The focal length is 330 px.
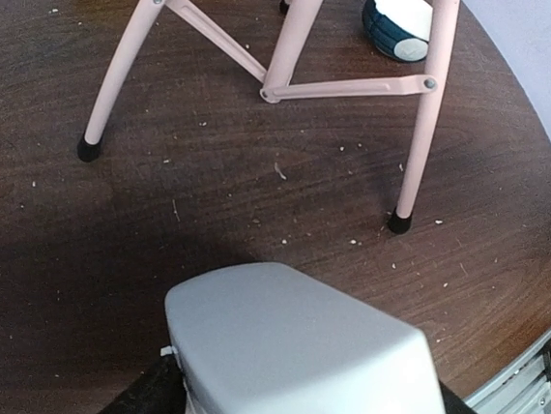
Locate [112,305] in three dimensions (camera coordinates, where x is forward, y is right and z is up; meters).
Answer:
(0.212, -0.120, -0.072)

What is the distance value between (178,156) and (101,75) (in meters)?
0.12

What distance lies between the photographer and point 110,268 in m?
0.22

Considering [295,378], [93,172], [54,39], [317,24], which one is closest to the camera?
[295,378]

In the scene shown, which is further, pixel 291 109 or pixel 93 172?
pixel 291 109

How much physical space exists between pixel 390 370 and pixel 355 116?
0.30 metres

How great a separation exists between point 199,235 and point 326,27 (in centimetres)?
30.0

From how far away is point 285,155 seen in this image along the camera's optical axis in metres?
0.29

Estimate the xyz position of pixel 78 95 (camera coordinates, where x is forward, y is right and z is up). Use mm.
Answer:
(259, -188, 106)

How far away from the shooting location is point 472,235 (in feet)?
1.02

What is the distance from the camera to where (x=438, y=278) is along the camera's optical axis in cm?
28.1

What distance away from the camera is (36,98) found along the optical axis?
248 millimetres

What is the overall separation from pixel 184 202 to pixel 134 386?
191 mm

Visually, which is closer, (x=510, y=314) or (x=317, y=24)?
(x=510, y=314)

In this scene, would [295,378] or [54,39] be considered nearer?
[295,378]

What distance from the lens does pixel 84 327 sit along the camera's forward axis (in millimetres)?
201

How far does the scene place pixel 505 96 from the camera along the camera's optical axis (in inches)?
16.84

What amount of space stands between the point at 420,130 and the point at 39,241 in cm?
29.2

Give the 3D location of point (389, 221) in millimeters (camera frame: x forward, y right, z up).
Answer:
(283, 103, -13)

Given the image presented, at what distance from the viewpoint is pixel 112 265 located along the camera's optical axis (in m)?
0.22

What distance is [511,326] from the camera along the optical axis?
285 millimetres

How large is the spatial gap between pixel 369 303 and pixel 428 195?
0.13m

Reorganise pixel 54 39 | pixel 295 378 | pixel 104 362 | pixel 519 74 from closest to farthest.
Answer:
pixel 295 378, pixel 104 362, pixel 54 39, pixel 519 74
